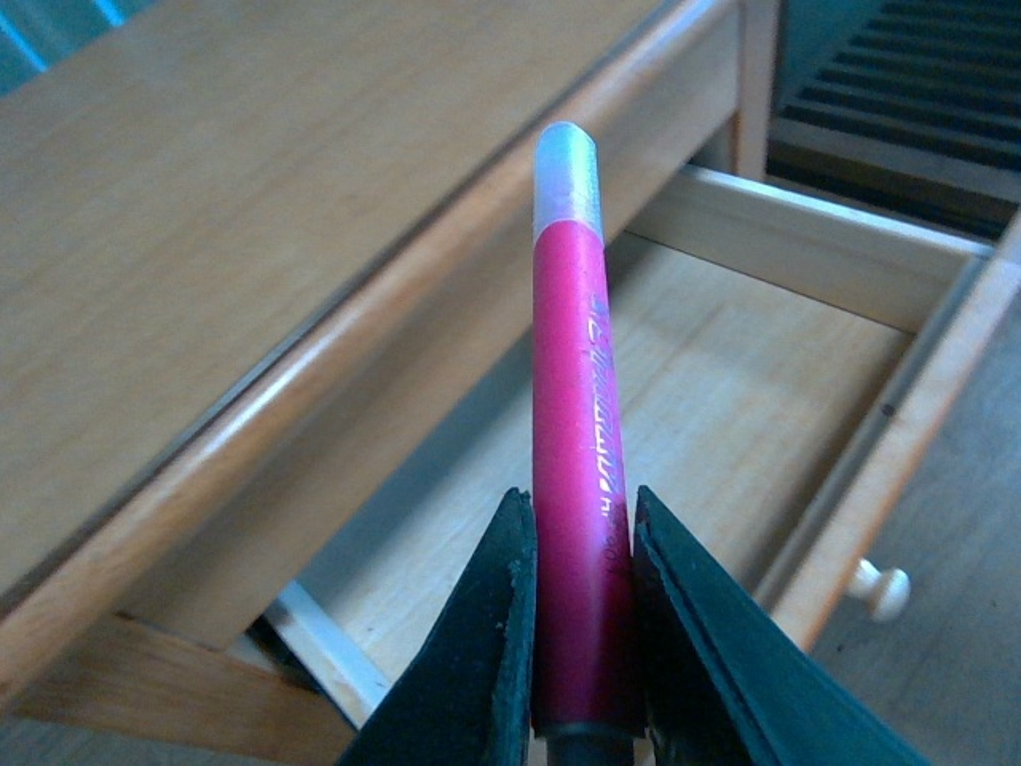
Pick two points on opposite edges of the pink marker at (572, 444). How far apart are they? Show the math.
True size ≈ 1.4 cm
Edges: (533, 444), (621, 444)
Size in the image = 621 − 533 = 88 px
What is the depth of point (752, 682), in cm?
6.0
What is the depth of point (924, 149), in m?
0.719
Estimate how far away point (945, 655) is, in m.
0.539
